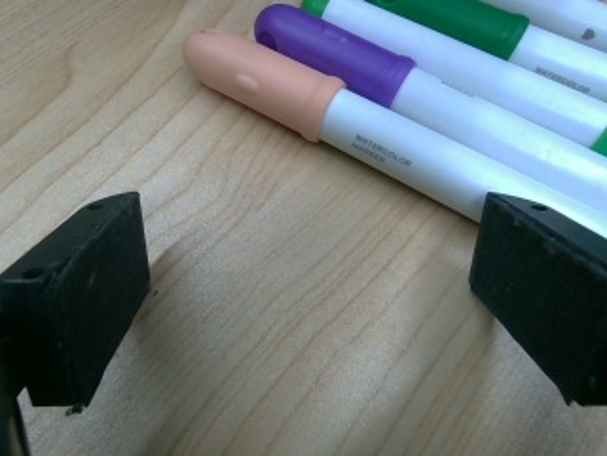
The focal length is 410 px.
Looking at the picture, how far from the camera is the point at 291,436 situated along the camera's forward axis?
0.285 ft

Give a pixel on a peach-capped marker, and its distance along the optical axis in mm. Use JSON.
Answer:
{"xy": [258, 80], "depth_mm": 108}

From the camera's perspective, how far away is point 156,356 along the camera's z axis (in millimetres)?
92

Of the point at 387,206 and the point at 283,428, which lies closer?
the point at 283,428

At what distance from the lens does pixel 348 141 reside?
105mm

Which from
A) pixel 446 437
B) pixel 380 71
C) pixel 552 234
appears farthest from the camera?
pixel 380 71

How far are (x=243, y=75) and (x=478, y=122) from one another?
6.2cm

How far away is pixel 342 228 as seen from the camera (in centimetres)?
10.7

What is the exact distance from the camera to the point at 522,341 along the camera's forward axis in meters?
0.077

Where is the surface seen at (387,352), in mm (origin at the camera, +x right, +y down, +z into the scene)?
(19, 28, 95)

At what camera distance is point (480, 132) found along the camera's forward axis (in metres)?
0.105

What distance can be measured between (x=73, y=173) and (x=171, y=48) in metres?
0.052

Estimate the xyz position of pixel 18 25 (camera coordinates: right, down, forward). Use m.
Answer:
(-0.095, -0.067, 0.131)

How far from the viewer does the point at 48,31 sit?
13.0 cm

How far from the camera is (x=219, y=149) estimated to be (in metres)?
0.115

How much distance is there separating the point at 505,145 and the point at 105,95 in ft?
0.369

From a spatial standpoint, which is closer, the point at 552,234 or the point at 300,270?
the point at 552,234

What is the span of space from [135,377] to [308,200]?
6.0cm
